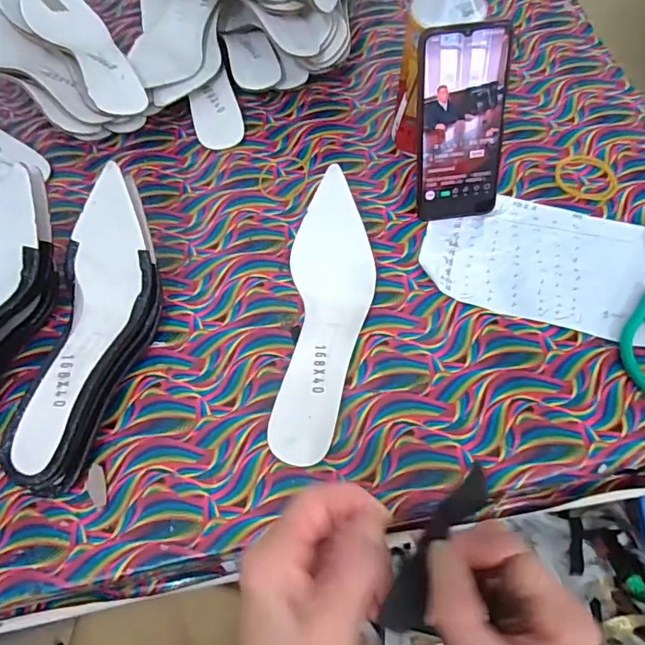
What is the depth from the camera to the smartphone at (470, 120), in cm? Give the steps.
Edges: (465, 23), (462, 216)
Physical span across the view ≈ 17.1 cm
Apparent span = √((465 − 462)² + (216 − 23)²) = 193 px
Focal length ≈ 500 px
Depth = focal length × physical span ÷ apparent span = 500 × 17.1 ÷ 193 = 44.3 cm
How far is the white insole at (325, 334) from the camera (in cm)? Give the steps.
Edges: (337, 163), (297, 467)
Physical span across the view ≈ 25.8 cm
Apparent span = √((337 − 297)² + (467 − 163)²) = 307 px
Depth = focal length × physical span ÷ apparent span = 500 × 25.8 ÷ 307 = 42.0 cm
